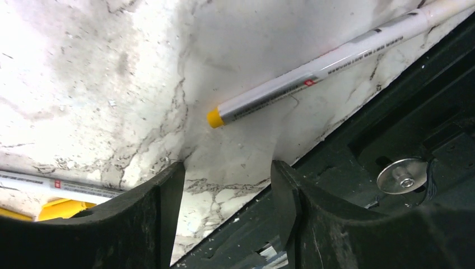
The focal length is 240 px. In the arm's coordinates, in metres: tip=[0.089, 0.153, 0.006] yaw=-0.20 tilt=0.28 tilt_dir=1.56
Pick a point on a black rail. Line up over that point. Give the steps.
Black rail: at (392, 107)
Spot straight below the gripper: (228, 164)
Gap right in the image ≈ 0.087 m
Gap up in the image ≈ 0.041 m
Image right, in the arm's axes = (cos(yaw), sin(yaw)) = (cos(-0.20), sin(-0.20)) = (0.980, -0.199)
Image up, in the arm's axes = (-sin(yaw), cos(yaw)) = (0.199, 0.980)
Move = gap right * image right + gap up * image up = 0.087 * (0.980, -0.199) + 0.041 * (0.199, 0.980) = (0.093, 0.023) m
New position = tip + move = (0.089, 0.153) + (0.093, 0.023) = (0.182, 0.176) m
Length of the move = sqrt(0.093^2 + 0.023^2) = 0.096 m
Lined up already (within 0.02 m)? 0.096 >= 0.02, so no
